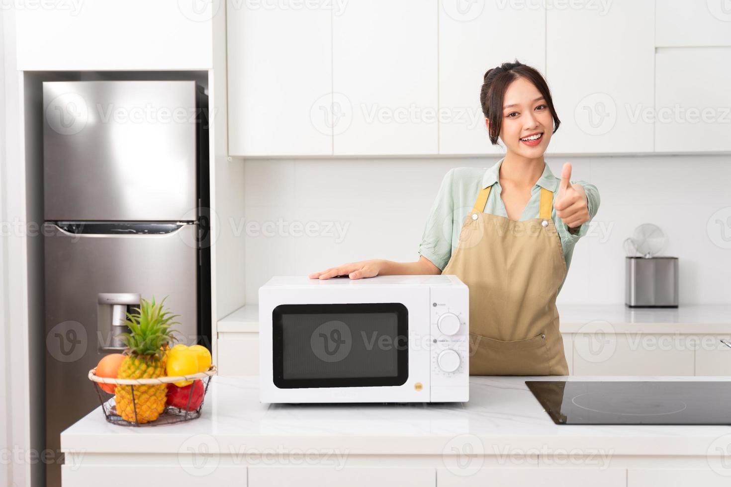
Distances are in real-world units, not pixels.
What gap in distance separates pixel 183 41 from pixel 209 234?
26.8 inches

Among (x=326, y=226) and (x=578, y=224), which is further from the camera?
(x=326, y=226)

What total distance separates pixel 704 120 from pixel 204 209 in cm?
187

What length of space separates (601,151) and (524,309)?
120cm

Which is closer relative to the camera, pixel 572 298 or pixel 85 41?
pixel 85 41

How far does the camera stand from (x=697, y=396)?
1177 millimetres

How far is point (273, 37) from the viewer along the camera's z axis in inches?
95.8

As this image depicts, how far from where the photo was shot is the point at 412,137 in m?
2.43

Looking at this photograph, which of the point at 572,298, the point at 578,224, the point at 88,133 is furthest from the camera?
the point at 572,298

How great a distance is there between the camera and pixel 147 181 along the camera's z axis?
2246mm

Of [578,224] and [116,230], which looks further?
[116,230]

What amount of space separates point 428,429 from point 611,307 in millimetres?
1871

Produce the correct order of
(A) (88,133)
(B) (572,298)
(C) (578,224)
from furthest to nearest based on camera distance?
(B) (572,298), (A) (88,133), (C) (578,224)

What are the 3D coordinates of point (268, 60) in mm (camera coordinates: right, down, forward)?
(-364, -686, 2432)

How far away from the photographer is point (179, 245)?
7.39ft

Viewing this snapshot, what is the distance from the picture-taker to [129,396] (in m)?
1.01

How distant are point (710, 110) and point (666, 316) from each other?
78 cm

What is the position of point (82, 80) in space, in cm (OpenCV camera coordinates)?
(-112, -64, 256)

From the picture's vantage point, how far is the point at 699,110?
2400 millimetres

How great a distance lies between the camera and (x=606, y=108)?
2.40 m

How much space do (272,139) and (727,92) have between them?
66.9 inches

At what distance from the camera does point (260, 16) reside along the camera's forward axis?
243cm

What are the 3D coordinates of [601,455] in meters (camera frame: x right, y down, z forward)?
(0.35, 0.31, 0.96)
